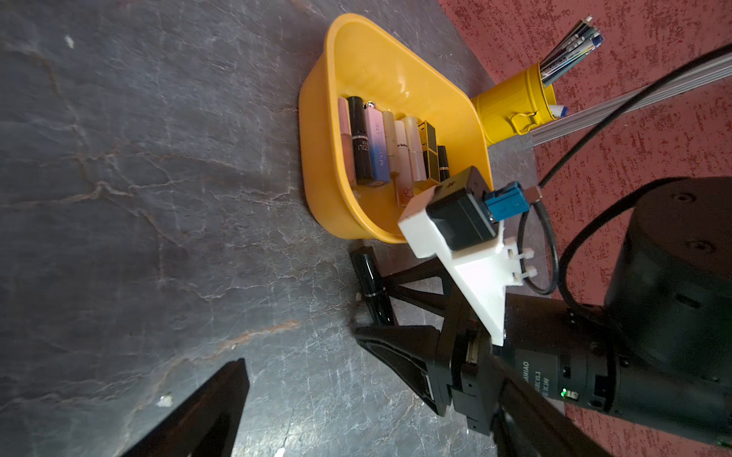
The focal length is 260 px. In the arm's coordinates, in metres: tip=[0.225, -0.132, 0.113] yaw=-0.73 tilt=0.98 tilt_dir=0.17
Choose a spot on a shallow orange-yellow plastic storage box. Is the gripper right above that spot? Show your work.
Shallow orange-yellow plastic storage box: at (367, 65)
Where the gripper would land: (255, 338)
Gap right in the picture ≈ 0.064 m
Gap up in the picture ≈ 0.214 m
Picture right, in the arm's axes = (cos(yaw), sin(yaw)) = (cos(-0.73), sin(-0.73)) = (0.745, -0.667)
Picture up, in the arm's axes = (-sin(yaw), cos(yaw)) = (0.667, 0.745)
Move = gap right * picture right + gap up * picture up = 0.064 * (0.745, -0.667) + 0.214 * (0.667, 0.745) = (0.190, 0.117) m
Target = tip + move = (0.225, -0.132) + (0.190, 0.117) = (0.415, -0.015) m
Distance to move = sqrt(0.190^2 + 0.117^2) = 0.223 m
Lined up (within 0.02 m)? 0.223 >= 0.02, so no
